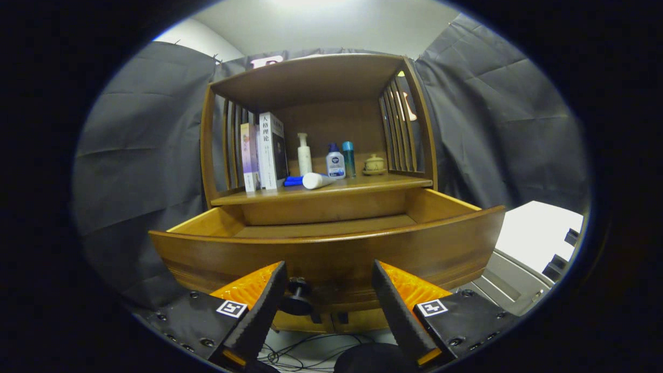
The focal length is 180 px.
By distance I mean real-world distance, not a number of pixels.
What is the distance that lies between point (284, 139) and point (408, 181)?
1.601 ft

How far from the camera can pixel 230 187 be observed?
0.47 m

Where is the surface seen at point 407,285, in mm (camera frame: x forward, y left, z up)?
(93, -51, -75)

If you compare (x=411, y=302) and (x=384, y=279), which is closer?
(x=411, y=302)

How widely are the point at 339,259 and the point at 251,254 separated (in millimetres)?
84

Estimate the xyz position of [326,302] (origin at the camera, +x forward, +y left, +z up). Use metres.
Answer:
(0.148, 0.005, -0.140)

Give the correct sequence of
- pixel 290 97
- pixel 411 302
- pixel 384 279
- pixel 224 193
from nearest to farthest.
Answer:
pixel 411 302 < pixel 384 279 < pixel 224 193 < pixel 290 97

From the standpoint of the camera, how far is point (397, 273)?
0.11 metres

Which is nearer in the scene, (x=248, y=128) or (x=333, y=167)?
(x=248, y=128)

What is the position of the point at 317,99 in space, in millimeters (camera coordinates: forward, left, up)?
(632, 56, 404)

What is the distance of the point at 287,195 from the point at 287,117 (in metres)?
0.49

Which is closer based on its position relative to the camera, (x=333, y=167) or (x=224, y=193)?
(x=224, y=193)

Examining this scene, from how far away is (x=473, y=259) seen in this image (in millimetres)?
144

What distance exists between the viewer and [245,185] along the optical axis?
49.6cm

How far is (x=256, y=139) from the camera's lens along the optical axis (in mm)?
506

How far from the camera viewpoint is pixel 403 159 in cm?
53.7

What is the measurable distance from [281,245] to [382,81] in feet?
2.05

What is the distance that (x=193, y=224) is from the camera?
254mm

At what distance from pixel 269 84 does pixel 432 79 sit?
1.47 metres

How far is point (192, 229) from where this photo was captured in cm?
24.5

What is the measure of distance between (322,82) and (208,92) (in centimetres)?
36.2

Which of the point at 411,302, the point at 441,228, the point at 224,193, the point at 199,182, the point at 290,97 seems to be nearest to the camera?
the point at 411,302

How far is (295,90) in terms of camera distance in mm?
517
